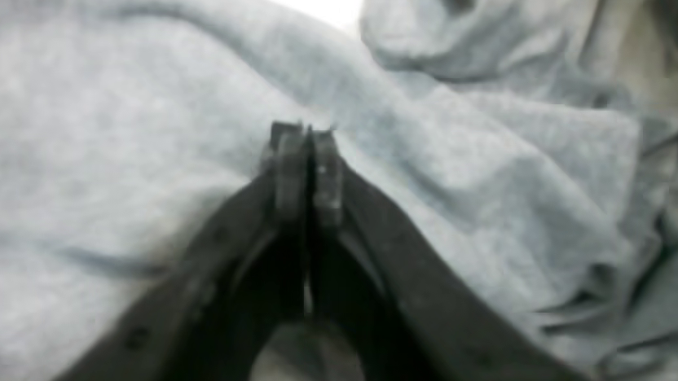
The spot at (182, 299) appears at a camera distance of 0.068 m.
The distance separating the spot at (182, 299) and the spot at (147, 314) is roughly 0.006 m.
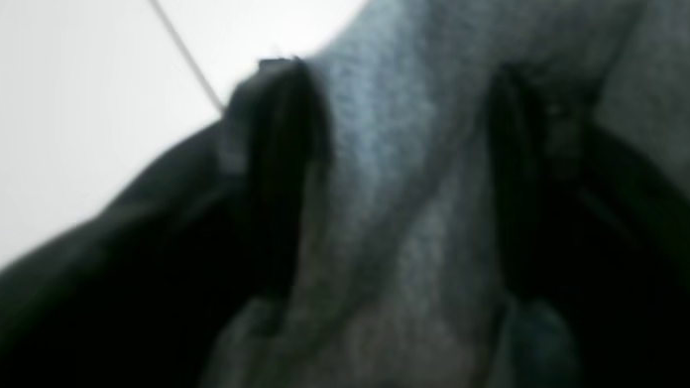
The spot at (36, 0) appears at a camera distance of 0.133 m.
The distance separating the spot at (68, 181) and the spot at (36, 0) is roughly 0.044 m.
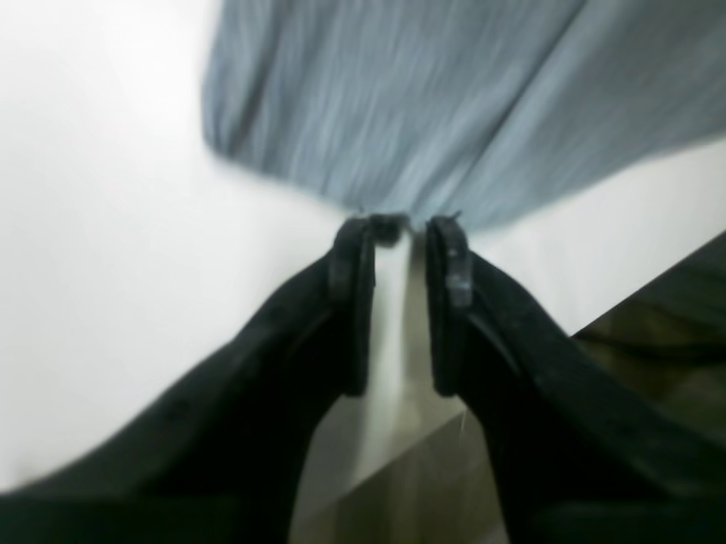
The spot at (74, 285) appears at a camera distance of 0.112 m.
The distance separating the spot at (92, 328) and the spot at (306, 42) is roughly 0.092 m.
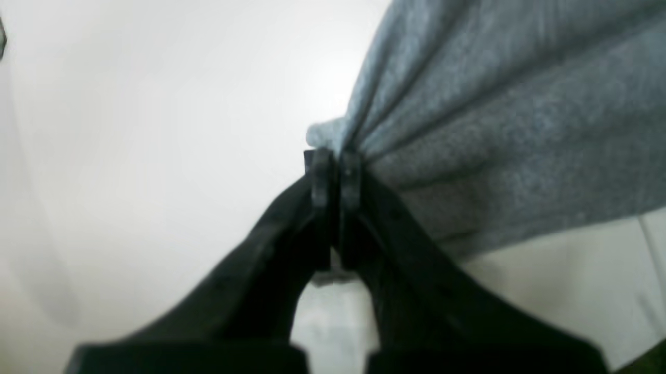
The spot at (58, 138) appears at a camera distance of 0.246 m.
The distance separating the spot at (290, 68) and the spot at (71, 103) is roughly 0.198 m.
